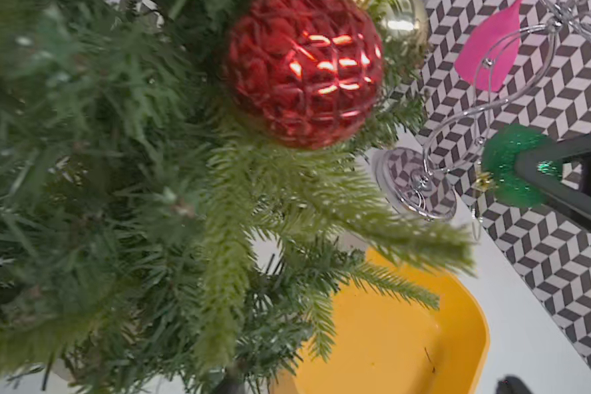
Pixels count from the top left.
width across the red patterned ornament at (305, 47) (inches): 2
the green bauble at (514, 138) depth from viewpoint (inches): 12
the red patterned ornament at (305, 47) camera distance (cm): 14
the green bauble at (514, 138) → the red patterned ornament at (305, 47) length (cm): 21
